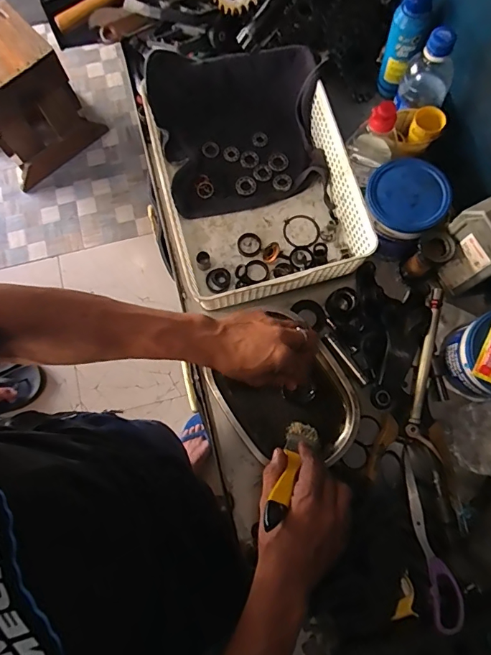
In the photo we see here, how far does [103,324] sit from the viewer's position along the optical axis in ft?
1.421

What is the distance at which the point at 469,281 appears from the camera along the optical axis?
1.763 feet

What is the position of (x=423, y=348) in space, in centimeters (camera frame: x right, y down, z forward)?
(23.3, 2.8, 55.9)

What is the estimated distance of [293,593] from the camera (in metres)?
0.408

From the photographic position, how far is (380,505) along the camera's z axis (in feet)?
1.700

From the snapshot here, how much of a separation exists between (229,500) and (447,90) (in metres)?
0.604

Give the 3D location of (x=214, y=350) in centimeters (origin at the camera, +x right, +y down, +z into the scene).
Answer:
(-3.4, 2.6, 47.4)

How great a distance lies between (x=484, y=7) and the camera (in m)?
0.485

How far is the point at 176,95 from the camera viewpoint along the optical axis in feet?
1.970

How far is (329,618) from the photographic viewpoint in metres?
0.513

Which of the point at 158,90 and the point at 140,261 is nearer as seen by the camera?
the point at 158,90

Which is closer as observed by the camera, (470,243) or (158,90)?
(470,243)

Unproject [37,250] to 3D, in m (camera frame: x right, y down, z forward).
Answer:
(-0.748, -0.278, 1.538)

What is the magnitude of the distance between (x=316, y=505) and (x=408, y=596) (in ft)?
0.643

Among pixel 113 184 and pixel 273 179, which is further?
pixel 113 184

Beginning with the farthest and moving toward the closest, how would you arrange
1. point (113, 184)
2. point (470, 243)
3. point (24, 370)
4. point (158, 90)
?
point (113, 184) → point (24, 370) → point (158, 90) → point (470, 243)

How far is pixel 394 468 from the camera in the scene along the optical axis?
0.553 meters

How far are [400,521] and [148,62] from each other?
2.189 feet

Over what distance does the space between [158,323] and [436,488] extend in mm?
395

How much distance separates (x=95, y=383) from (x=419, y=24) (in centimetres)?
126.3

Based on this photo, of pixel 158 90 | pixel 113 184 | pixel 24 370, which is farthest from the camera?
pixel 113 184

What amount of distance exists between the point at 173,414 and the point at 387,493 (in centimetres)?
97.6

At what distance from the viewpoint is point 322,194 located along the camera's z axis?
2.105 feet
